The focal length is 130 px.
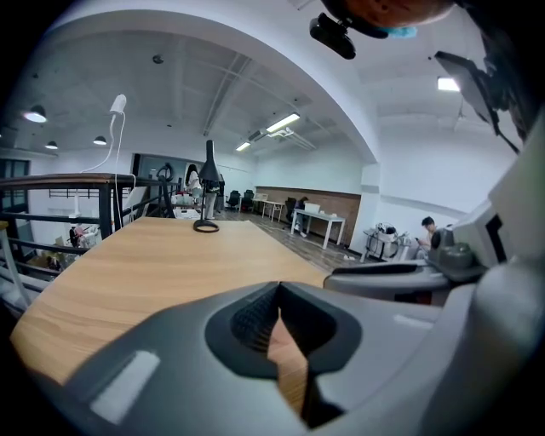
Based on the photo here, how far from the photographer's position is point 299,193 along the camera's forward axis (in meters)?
4.125

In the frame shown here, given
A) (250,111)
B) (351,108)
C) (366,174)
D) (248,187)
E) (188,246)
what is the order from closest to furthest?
(188,246), (351,108), (366,174), (250,111), (248,187)

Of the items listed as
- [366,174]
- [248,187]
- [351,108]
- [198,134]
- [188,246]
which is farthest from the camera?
[248,187]

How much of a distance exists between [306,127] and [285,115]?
2.103 ft

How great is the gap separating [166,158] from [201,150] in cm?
143.7

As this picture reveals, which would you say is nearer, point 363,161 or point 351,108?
point 351,108

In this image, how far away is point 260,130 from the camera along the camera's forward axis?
3.212 meters

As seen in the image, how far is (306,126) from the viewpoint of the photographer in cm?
301.7

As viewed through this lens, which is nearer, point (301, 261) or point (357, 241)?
point (301, 261)

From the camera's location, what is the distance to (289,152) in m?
4.405

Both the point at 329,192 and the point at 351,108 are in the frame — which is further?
the point at 329,192

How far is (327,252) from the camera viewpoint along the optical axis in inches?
99.57

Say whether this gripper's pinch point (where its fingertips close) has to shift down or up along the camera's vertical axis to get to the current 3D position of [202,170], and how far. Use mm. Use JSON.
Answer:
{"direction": "up", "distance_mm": 302}

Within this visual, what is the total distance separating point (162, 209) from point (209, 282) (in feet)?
6.422

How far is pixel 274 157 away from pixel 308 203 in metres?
2.899

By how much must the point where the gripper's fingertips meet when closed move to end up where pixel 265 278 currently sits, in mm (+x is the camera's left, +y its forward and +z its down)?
(35, 235, 118)

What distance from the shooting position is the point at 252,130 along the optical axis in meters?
4.011

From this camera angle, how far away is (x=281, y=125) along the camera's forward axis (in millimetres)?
2710

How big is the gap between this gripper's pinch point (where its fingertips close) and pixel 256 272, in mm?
285

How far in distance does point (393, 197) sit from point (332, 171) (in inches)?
65.44

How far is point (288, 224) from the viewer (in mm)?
4490

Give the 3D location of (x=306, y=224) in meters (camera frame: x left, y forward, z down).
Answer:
(-0.965, 3.875, 0.195)

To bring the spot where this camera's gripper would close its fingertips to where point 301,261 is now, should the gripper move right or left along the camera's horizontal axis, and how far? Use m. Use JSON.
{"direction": "right", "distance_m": 0.098}

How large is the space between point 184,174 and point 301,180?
4.411 metres

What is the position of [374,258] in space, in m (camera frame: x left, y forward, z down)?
(-2.133, 2.290, 0.868)

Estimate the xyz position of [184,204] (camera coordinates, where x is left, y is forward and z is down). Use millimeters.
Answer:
(1152, 1442, -169)

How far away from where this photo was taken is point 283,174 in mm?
4651
